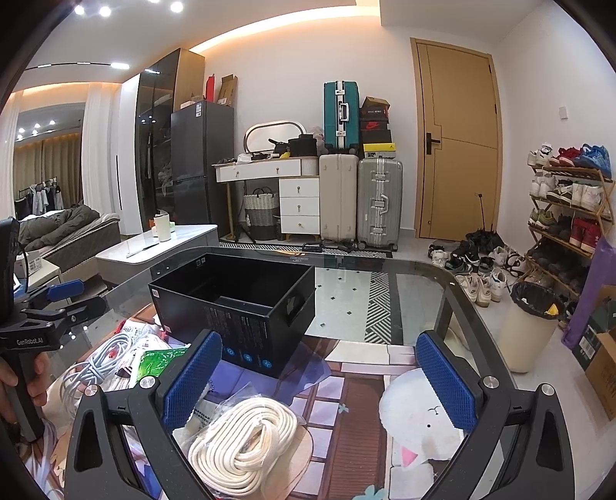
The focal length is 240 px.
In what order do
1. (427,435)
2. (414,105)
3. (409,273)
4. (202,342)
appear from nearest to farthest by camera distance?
(202,342) → (427,435) → (409,273) → (414,105)

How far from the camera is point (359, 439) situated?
14.7 centimetres

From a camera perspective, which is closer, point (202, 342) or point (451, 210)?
point (202, 342)

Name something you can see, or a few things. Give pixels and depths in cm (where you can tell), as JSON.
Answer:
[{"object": "open black box", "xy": [239, 307]}, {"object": "bin", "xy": [531, 327]}, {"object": "printed mat", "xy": [346, 403], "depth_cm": 18.2}, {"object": "green packet", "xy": [158, 361], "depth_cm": 14.7}, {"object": "coiled white cable", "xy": [92, 365]}, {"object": "clear bag", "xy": [242, 446]}]

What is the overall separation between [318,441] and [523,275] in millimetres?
1875

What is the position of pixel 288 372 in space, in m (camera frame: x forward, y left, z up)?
(0.218, 0.031, -0.105)

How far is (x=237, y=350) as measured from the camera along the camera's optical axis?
0.692 feet

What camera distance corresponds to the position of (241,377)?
207 mm

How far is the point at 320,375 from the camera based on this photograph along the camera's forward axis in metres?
0.215

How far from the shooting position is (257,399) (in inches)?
6.20

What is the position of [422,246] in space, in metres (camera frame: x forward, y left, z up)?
(1.964, -0.913, 0.180)

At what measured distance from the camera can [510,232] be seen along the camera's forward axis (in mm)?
1665

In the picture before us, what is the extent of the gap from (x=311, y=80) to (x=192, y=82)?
1.380 m

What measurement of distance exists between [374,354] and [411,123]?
2.267m

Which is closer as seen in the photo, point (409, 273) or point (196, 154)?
point (409, 273)

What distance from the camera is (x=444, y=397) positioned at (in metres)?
0.071

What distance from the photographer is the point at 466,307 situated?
325 millimetres

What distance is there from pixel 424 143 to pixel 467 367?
2.337 meters
